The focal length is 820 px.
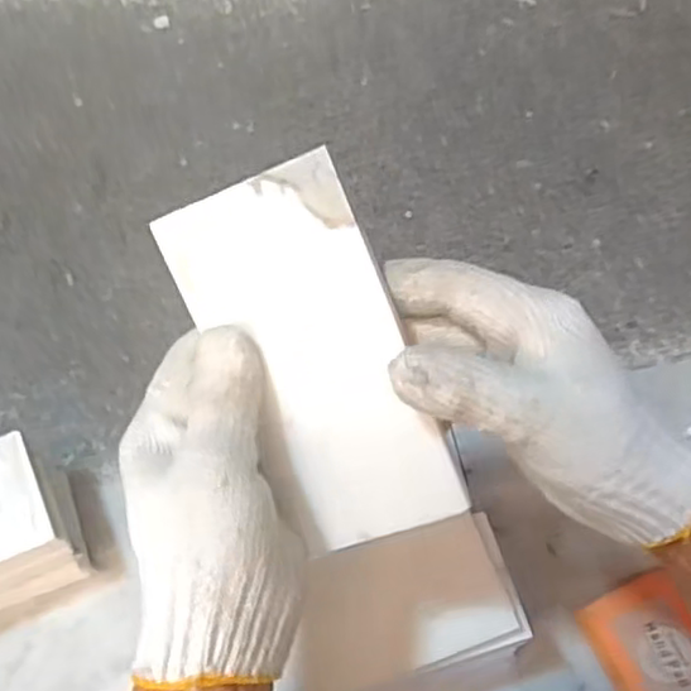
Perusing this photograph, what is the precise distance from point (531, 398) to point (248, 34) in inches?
22.98

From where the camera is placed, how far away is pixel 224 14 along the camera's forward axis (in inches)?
31.11

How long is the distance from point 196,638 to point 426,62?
591 millimetres

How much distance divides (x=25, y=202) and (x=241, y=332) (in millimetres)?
455

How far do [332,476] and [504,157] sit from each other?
441 mm

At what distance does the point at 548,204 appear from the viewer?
672mm

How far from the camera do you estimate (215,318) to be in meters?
0.325

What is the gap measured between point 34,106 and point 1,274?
167mm

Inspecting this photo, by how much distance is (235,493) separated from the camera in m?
0.295

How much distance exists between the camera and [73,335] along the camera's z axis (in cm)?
63.7

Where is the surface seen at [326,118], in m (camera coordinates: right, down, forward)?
(-0.015, -0.186, 0.716)

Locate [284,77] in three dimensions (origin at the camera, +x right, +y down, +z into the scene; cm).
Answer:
(-5.1, -22.6, 74.4)

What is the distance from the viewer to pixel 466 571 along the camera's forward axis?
0.433 m

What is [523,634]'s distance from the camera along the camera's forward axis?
42.6cm

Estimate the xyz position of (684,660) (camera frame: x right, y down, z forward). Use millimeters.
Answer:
(202, 189, 465)

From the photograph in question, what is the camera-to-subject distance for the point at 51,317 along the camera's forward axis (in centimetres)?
64.6

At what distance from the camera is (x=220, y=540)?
0.944 feet
